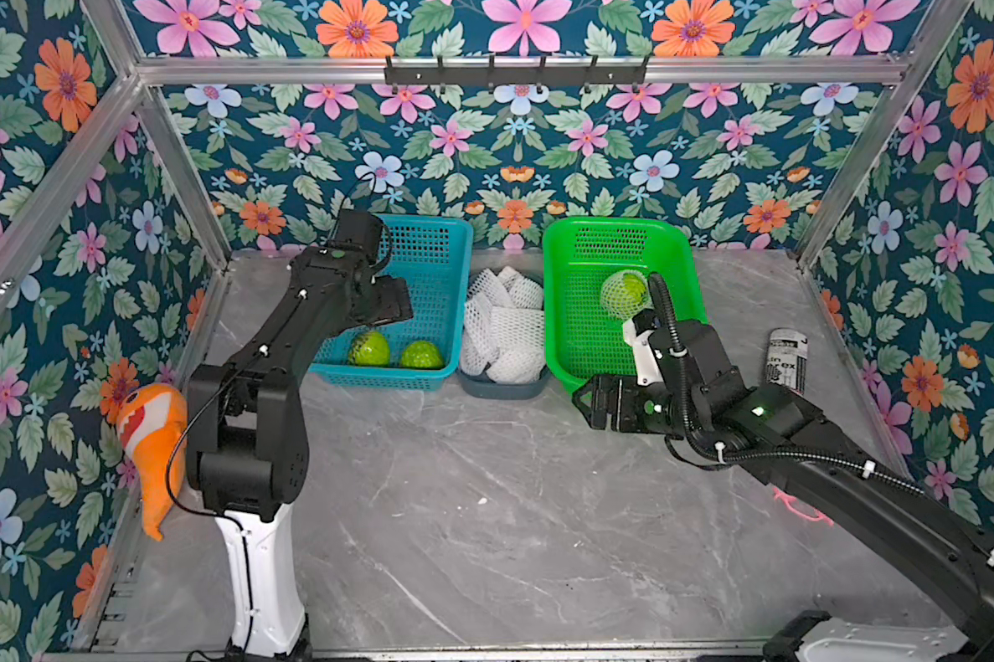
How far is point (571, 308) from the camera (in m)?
1.127
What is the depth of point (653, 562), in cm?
85.7
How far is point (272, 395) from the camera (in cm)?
52.9
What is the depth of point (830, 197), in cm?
114.7
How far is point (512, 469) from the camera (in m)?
0.944
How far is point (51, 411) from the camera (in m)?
0.803
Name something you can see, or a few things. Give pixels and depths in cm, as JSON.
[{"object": "black hook rail", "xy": [491, 74], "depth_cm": 93.5}, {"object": "grey bin of nets", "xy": [474, 387], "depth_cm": 101.1}]
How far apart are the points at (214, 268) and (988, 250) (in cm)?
130.9
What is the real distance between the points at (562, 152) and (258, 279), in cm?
63.6
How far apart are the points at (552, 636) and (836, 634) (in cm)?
33.6
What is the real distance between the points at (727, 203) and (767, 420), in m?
0.723
